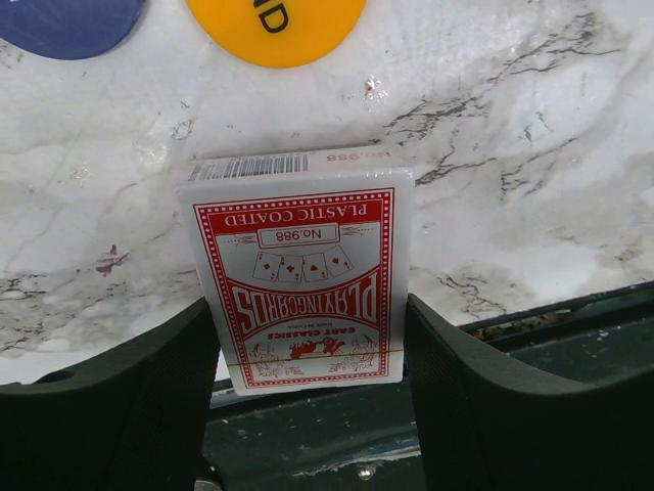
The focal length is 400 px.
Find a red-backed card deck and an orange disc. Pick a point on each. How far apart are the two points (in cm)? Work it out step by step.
Red-backed card deck: at (300, 235), depth ≈ 11.5 cm
Orange disc: at (269, 33), depth ≈ 10.5 cm
Offset across the image ≈ 5.4 cm
Depth offset = 11.5 - 10.5 = 1.0 cm
Straight-line distance = sqrt(offset across the image^2 + depth offset^2) = sqrt(5.4^2 + 1.0^2) = 5.5 cm
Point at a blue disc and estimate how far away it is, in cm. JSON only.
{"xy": [62, 30], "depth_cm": 10.1}
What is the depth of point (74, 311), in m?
0.156
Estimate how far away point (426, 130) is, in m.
0.129
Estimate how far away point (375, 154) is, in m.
0.117
